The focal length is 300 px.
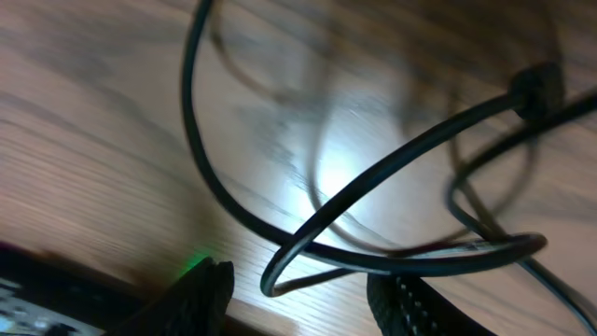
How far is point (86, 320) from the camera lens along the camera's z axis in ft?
0.678

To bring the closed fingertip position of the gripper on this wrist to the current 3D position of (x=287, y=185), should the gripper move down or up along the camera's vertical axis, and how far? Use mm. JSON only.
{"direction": "up", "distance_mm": 25}

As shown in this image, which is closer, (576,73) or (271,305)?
(576,73)

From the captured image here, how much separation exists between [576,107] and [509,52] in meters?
0.033

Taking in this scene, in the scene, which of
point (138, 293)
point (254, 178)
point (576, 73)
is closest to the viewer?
point (576, 73)

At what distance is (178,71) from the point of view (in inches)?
5.15

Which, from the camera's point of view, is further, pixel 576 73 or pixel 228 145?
pixel 228 145

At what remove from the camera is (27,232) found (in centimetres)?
21.4

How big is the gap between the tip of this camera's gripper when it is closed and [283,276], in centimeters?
9.5

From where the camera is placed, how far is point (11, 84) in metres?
0.151

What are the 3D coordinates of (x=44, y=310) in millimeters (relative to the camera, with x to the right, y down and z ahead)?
(-176, 97, 206)

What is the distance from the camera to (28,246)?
22.3 centimetres

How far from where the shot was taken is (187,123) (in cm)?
14.3

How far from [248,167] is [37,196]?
5.90 inches

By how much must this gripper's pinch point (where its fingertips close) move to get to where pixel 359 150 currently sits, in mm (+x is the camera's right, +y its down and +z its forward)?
(27, -41, 38)

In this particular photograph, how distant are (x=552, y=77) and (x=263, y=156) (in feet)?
0.381

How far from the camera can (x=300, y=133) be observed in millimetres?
134

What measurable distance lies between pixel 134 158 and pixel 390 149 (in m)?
0.130

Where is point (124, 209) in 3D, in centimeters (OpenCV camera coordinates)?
(-10.6, 2.5, 18.2)

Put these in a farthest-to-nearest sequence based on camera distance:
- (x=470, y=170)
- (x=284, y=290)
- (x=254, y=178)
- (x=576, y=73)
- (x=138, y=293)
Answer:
(x=138, y=293)
(x=284, y=290)
(x=254, y=178)
(x=470, y=170)
(x=576, y=73)

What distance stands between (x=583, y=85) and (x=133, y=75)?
0.581ft

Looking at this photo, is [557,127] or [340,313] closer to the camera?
[557,127]

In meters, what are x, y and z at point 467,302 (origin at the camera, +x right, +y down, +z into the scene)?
(0.093, 0.074, 0.166)

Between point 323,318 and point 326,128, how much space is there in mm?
134

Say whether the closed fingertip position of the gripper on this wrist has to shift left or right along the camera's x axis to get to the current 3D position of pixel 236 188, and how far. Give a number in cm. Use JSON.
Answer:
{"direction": "left", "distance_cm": 3.2}

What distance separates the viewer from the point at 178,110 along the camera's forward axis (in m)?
0.141

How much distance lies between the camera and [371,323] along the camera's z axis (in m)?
0.191
